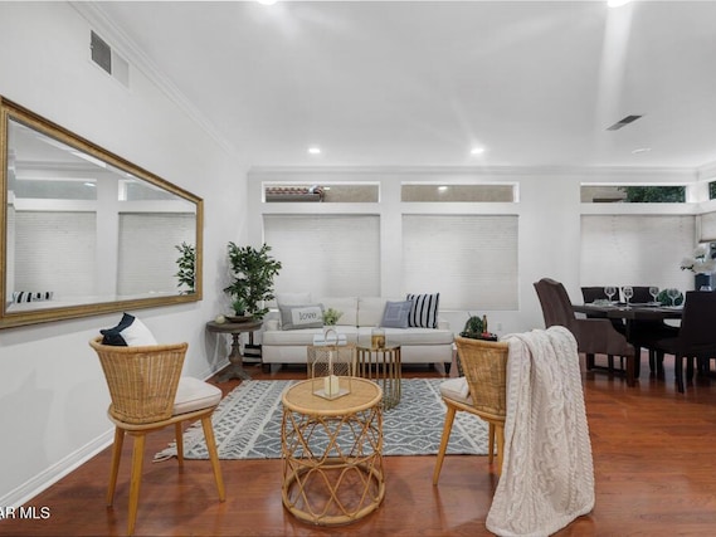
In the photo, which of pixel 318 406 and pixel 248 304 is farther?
pixel 248 304

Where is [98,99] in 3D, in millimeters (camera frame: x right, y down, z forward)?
(-1620, -1054, 2348)

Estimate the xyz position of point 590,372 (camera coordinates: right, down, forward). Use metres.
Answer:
(2.57, 1.15, 4.12)

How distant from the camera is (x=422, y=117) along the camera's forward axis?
373 centimetres

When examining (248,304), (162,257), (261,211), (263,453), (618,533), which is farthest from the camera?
(261,211)

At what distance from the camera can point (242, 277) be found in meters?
4.86

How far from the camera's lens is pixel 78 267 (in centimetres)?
219

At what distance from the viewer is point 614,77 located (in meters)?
2.96

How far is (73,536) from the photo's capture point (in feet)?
5.30

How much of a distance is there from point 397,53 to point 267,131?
193cm

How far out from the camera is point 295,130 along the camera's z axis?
405 centimetres

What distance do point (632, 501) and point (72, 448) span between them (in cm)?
303

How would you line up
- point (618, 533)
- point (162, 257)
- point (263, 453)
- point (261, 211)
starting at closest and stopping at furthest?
point (618, 533) < point (263, 453) < point (162, 257) < point (261, 211)

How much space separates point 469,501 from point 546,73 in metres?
3.02

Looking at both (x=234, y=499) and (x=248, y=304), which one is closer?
(x=234, y=499)

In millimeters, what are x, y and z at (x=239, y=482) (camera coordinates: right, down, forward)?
(-644, 1163, 2040)

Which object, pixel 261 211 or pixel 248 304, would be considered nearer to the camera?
pixel 248 304

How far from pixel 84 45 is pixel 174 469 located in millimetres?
2551

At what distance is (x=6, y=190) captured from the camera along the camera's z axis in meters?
1.73

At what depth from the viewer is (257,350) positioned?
4.51 m

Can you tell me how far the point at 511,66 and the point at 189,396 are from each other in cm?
308

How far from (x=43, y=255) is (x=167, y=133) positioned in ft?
5.37

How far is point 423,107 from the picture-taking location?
11.5 ft
